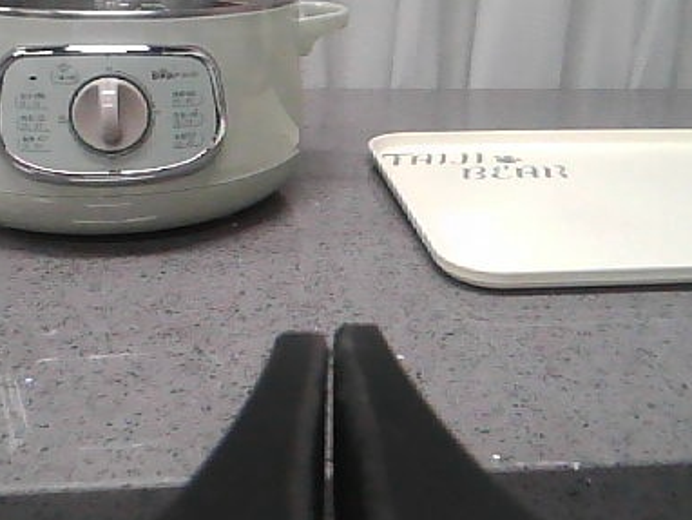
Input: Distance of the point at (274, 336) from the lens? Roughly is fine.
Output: Approximately 42 centimetres.
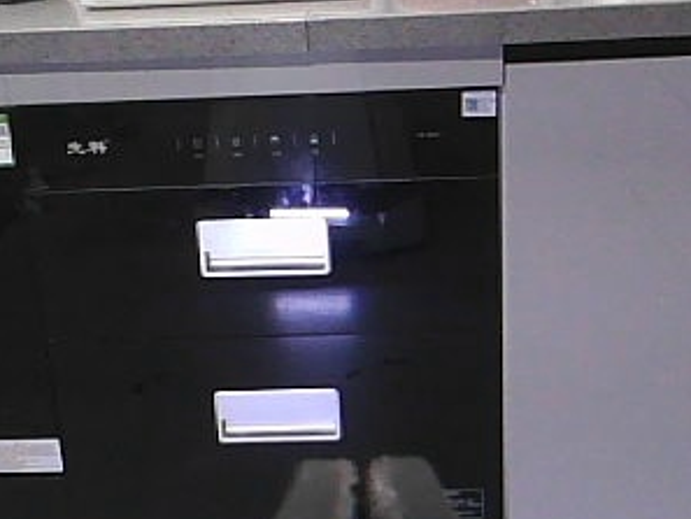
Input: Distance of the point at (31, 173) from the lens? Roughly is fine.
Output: Approximately 142 centimetres.
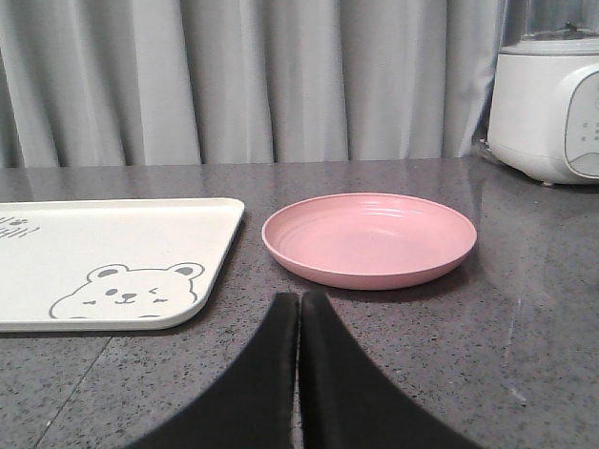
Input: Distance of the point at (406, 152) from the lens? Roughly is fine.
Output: Approximately 80 centimetres.
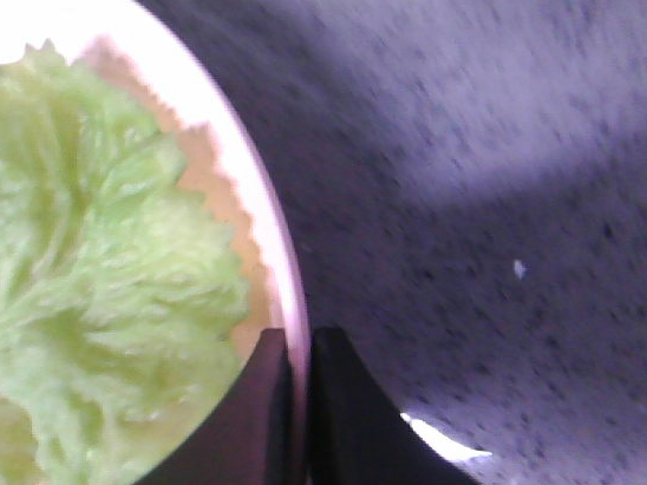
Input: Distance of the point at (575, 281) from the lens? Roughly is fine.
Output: Approximately 15 centimetres.
